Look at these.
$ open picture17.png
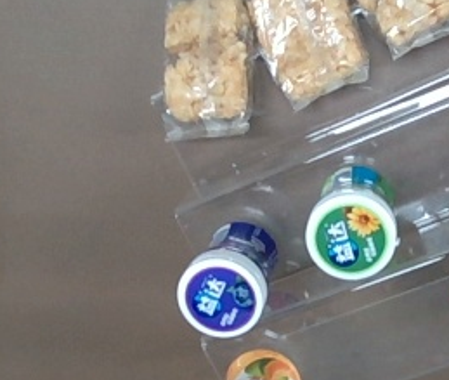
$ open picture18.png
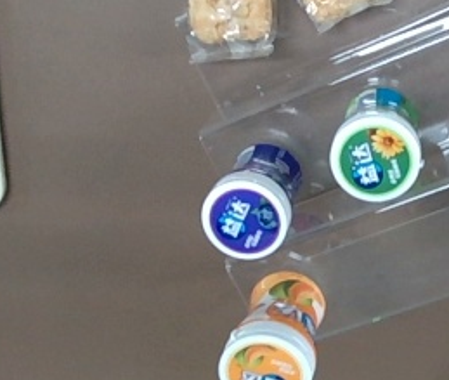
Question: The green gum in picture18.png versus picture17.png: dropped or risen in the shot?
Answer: risen

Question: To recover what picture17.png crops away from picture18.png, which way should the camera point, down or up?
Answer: down

